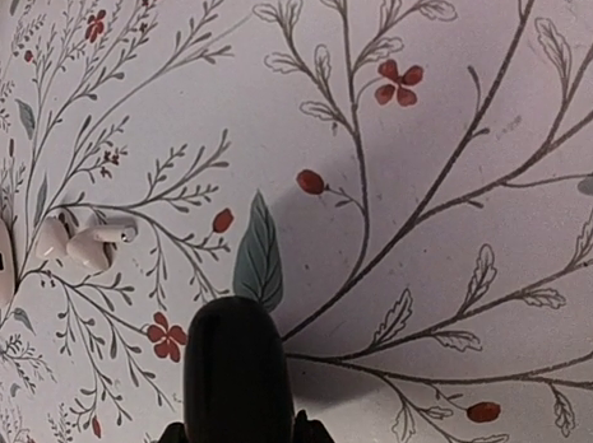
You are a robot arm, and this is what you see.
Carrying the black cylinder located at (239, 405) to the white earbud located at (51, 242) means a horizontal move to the left in the frame.
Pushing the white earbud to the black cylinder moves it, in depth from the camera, closer
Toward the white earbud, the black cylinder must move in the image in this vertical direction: up.
